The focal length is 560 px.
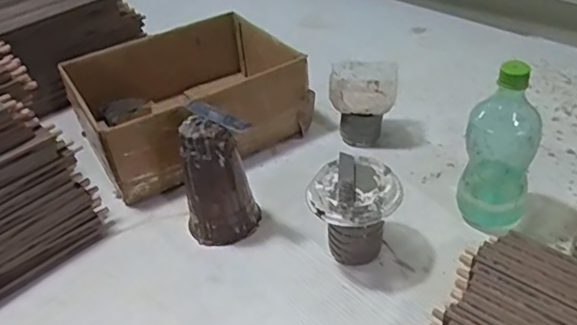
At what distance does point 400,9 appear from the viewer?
1.163 meters

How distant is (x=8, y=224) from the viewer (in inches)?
25.90

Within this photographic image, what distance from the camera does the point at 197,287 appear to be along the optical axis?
67.1cm

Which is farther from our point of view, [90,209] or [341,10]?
[341,10]

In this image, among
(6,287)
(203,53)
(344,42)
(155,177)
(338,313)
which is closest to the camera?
(338,313)

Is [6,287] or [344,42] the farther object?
[344,42]

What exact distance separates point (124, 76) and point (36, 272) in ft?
1.203

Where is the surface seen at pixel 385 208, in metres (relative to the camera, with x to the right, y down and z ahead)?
(0.105, 0.050, 0.607)

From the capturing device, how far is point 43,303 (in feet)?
2.186

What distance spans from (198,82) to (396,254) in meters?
0.512

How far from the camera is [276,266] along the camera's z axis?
68.5cm

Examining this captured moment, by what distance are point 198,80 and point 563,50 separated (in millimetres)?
670

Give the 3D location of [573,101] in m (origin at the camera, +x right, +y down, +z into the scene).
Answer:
(0.462, -0.099, 0.913)

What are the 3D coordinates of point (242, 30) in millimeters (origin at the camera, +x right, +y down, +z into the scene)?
(-83, -238, 1016)

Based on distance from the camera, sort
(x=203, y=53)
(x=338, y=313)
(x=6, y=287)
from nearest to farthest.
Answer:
(x=338, y=313) < (x=6, y=287) < (x=203, y=53)

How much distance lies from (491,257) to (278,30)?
745mm

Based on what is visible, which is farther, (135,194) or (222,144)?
(135,194)

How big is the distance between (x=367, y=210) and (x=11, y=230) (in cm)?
41.6

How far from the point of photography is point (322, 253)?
686 mm

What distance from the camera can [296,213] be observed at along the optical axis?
75.1 centimetres

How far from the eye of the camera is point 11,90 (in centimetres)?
66.8

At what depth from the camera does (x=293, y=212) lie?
75.4cm

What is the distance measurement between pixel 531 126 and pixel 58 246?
58.4 cm
